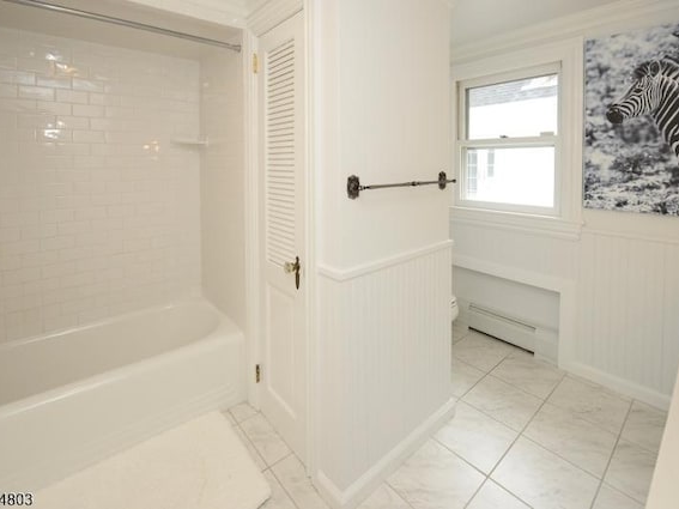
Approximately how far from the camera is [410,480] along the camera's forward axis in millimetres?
1706

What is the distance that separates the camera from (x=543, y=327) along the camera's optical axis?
269 cm

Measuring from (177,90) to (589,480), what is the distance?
3109 mm

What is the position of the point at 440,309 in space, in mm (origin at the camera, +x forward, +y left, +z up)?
(1986, -519, -283)

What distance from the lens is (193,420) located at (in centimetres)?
211

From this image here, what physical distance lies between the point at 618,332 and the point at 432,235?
1.36 meters

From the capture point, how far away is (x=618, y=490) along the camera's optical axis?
5.23 ft

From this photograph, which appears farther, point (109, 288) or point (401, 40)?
point (109, 288)

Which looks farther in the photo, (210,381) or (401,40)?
(210,381)

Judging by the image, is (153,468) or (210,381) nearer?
(153,468)

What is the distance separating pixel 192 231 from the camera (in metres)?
2.78

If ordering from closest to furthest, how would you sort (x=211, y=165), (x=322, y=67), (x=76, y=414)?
(x=322, y=67) → (x=76, y=414) → (x=211, y=165)

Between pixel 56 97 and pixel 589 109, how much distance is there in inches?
119

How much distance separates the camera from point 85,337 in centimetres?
242

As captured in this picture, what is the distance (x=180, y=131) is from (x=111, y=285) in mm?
1096

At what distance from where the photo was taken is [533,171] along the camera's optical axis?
2665mm

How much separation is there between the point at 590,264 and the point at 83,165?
3.09 metres

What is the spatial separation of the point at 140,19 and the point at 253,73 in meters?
0.61

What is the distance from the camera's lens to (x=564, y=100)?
7.70ft

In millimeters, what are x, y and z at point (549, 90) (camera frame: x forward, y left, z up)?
(2521, -1383, 1081)

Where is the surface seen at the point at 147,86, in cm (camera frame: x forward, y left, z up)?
(249, 120, 105)

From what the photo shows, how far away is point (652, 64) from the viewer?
1.97 metres

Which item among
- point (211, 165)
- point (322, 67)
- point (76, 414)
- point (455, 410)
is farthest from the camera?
point (211, 165)
